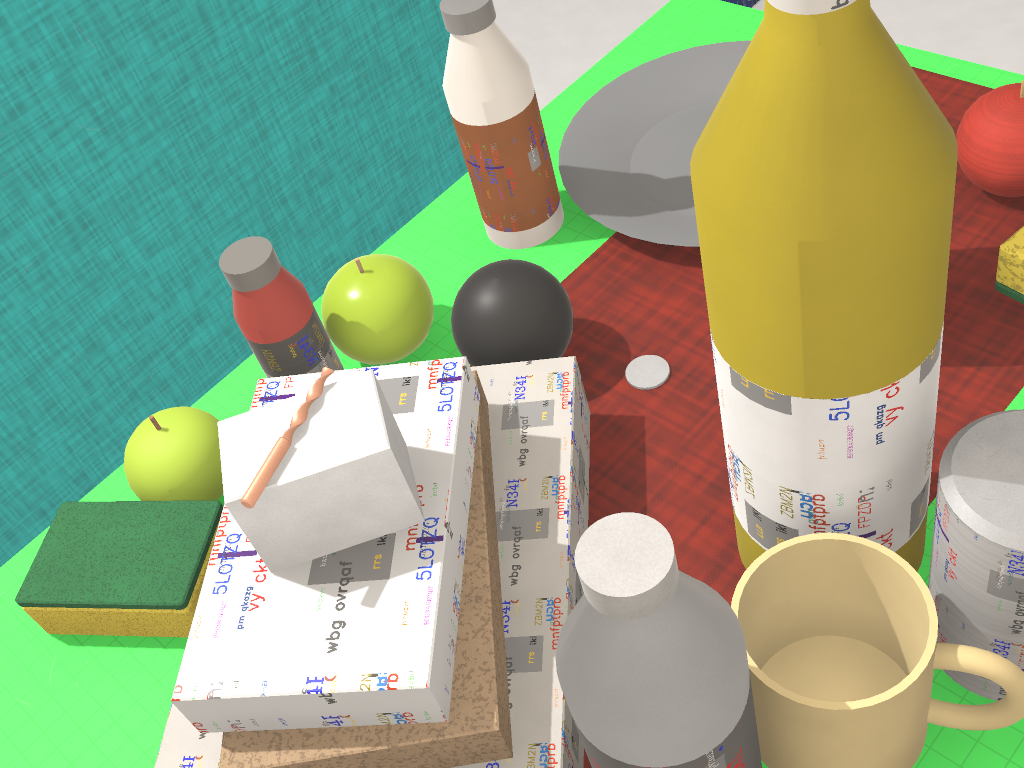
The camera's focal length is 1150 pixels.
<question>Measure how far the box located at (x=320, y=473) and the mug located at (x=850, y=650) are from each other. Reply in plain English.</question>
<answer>Just about 9.9 inches.</answer>
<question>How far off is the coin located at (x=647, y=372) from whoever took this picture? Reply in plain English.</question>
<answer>The camera is 25.7 inches from the coin located at (x=647, y=372).</answer>
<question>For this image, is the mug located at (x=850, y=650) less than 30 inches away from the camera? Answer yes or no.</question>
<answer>Yes.</answer>
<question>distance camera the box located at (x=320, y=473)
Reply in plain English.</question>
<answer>17.6 inches or so.</answer>
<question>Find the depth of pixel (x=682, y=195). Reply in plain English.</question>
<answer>Looks like 29.4 inches.</answer>
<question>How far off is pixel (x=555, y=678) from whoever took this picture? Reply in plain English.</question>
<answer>Its depth is about 19.1 inches.</answer>
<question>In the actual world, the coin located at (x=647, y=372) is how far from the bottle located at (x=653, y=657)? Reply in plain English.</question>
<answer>They're about 12.4 inches apart.</answer>
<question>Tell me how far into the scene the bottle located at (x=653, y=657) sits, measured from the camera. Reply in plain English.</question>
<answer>Close to 13.9 inches.</answer>
